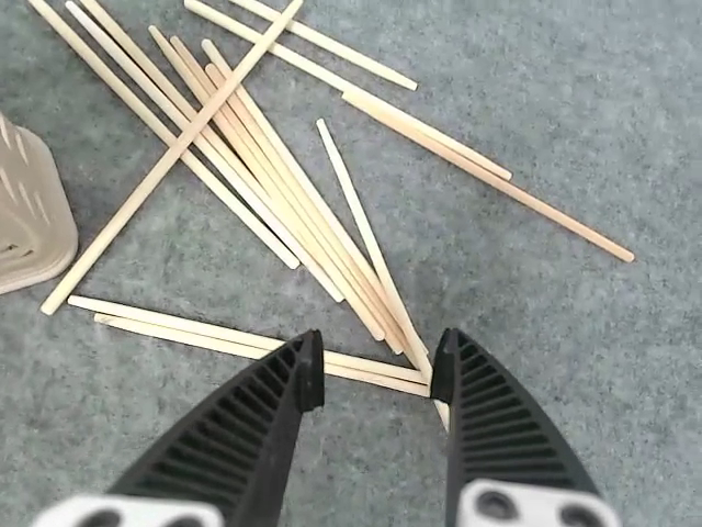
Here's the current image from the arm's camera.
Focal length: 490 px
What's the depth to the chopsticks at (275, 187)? The camera is 0.252 meters from the chopsticks at (275, 187).
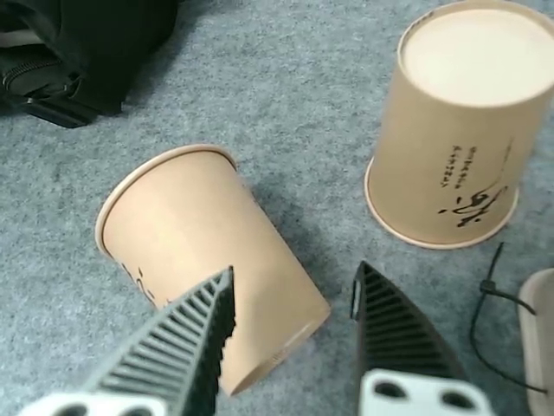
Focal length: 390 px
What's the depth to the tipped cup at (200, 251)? The camera is 0.152 meters from the tipped cup at (200, 251).
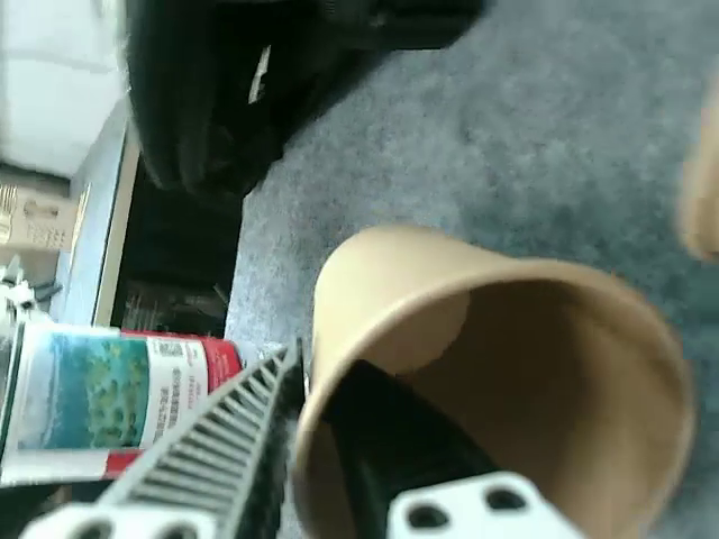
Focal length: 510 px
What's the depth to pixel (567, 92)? The camera is 0.173 meters from pixel (567, 92).
